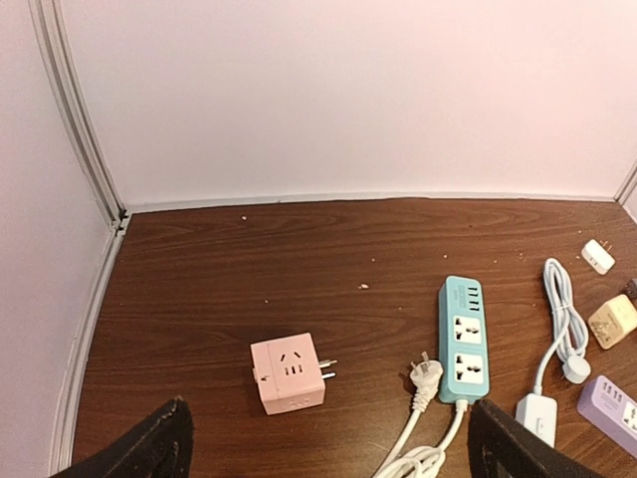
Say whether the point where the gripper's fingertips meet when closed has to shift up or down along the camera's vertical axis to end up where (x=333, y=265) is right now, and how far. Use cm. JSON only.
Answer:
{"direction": "up", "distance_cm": 3.0}

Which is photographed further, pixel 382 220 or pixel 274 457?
pixel 382 220

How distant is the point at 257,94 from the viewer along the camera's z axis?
42.1cm

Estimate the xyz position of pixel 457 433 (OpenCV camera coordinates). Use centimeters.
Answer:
(14.0, 19.8, 30.3)

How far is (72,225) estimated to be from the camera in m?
0.394

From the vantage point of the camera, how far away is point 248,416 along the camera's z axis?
31.0 centimetres

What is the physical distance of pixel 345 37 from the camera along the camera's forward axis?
1.231ft

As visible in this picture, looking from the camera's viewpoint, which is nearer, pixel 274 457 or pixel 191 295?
pixel 274 457

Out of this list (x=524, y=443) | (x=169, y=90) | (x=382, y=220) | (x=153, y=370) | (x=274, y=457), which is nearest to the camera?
(x=524, y=443)

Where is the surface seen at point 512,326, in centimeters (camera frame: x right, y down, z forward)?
(25.0, 10.4, 39.7)

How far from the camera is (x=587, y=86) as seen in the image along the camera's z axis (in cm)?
43.5

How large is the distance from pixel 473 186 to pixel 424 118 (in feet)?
0.624

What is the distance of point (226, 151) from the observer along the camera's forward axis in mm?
480

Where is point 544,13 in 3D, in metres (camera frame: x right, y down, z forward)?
(0.328, -0.354, 0.343)

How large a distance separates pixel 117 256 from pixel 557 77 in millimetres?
773

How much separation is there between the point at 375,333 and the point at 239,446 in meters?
0.202

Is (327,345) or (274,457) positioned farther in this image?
(327,345)

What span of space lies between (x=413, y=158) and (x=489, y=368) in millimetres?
347

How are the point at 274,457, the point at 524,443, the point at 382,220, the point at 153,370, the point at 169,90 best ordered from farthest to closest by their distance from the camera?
the point at 382,220
the point at 169,90
the point at 153,370
the point at 274,457
the point at 524,443

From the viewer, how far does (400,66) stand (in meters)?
0.412

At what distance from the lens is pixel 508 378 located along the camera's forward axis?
345 mm

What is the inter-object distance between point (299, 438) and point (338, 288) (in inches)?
7.71

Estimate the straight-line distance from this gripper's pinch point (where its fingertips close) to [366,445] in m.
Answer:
0.253

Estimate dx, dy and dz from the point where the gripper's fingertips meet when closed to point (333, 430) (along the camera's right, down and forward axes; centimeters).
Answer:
(0.6, 13.2, 21.4)

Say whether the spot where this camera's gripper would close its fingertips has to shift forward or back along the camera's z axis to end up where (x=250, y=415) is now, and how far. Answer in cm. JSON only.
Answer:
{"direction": "forward", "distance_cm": 21.8}

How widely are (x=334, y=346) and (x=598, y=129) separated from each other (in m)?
0.673

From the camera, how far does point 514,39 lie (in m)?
0.380
